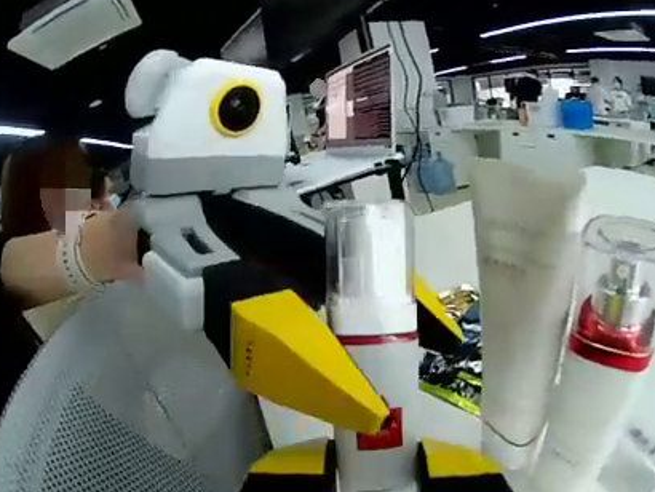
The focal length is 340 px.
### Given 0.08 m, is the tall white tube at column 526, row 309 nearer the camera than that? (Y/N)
N

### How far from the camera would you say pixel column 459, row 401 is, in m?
0.22

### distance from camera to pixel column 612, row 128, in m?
2.02

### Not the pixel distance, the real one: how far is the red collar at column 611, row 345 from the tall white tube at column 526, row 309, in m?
0.04

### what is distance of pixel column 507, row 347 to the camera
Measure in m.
0.13

